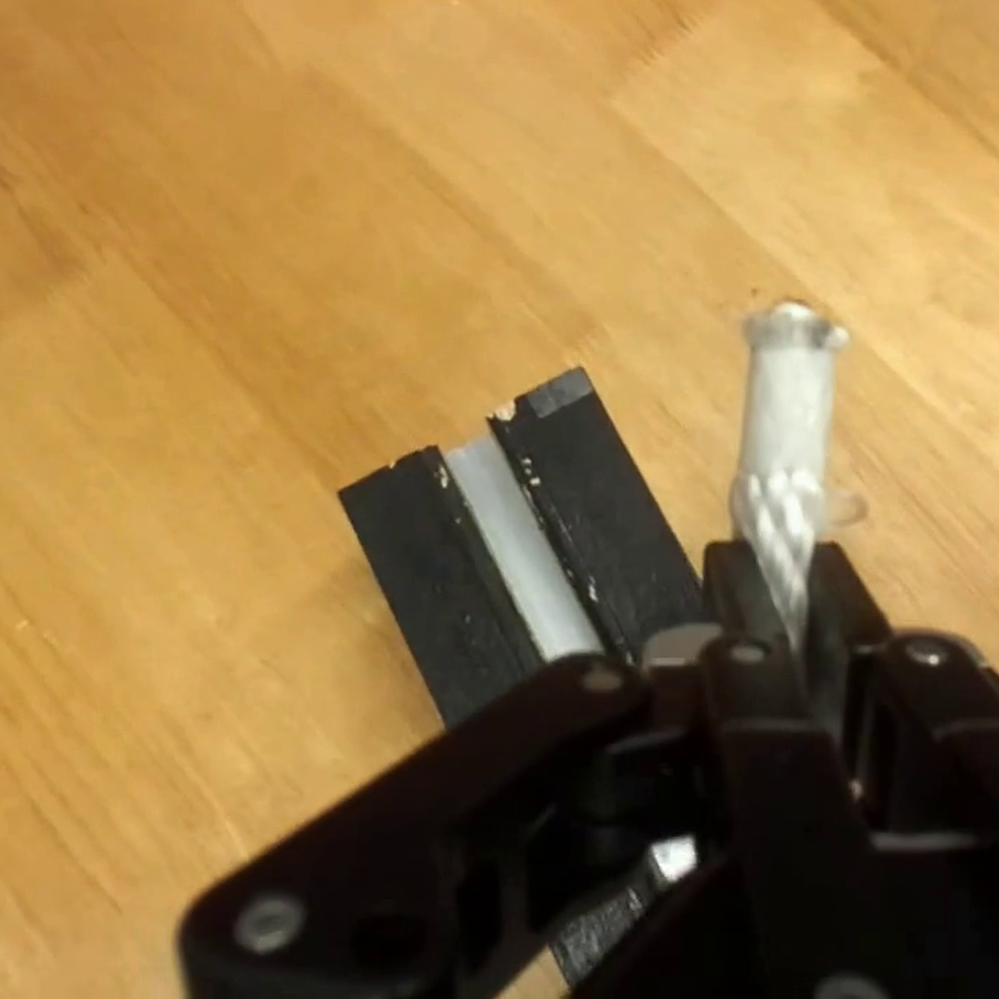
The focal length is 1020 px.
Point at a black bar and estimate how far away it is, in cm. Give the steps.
Location: (613, 519)
Edge pixels: (552, 542), (648, 490)
Span in the image = sqrt((648 - 552)^2 + (542 - 490)^2) = 109 px
Actual span ≈ 2.6 cm
Distance = focal length * actual span / span in the image = 1020 * 2.6 / 109 = 24.3 cm
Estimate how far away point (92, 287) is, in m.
0.32
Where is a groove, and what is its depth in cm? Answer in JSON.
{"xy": [526, 555], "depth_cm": 24.1}
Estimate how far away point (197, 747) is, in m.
0.29
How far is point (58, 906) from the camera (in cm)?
27.7
